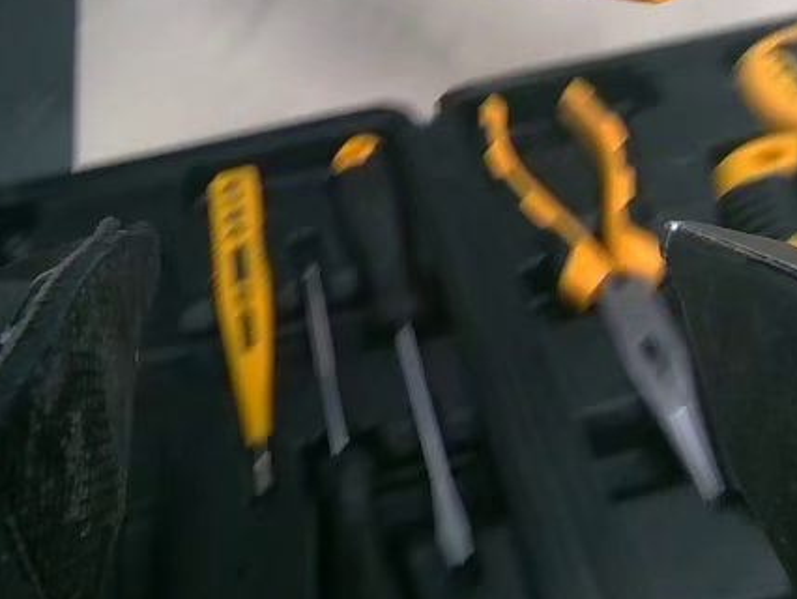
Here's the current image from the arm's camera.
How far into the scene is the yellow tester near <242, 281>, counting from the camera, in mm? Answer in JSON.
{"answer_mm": 255}
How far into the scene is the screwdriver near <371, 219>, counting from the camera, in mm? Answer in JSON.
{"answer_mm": 259}
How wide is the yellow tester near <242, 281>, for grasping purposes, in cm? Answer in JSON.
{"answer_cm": 2}
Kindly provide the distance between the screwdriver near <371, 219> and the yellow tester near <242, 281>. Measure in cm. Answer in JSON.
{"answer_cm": 5}
